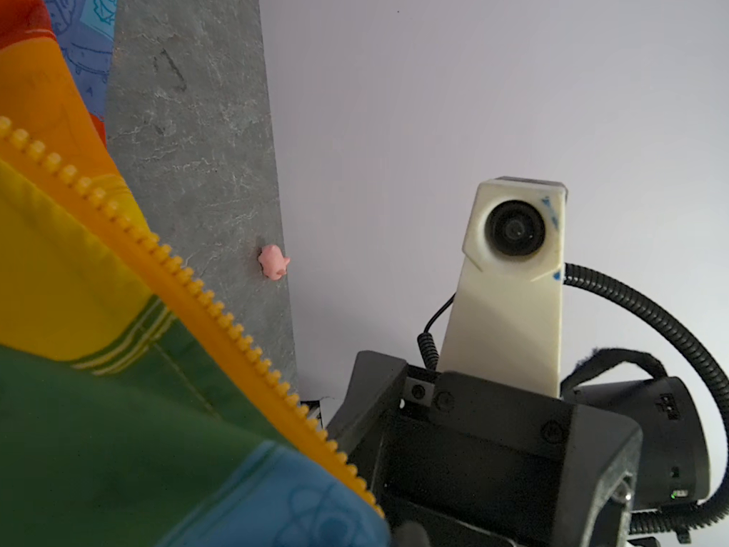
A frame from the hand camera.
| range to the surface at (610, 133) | 66cm. |
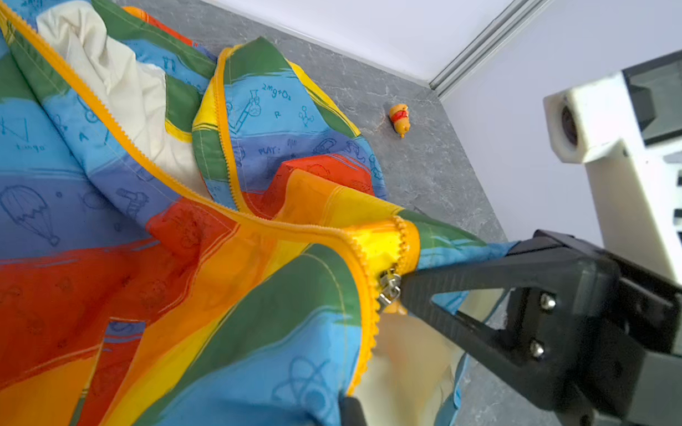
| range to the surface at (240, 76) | 35cm. |
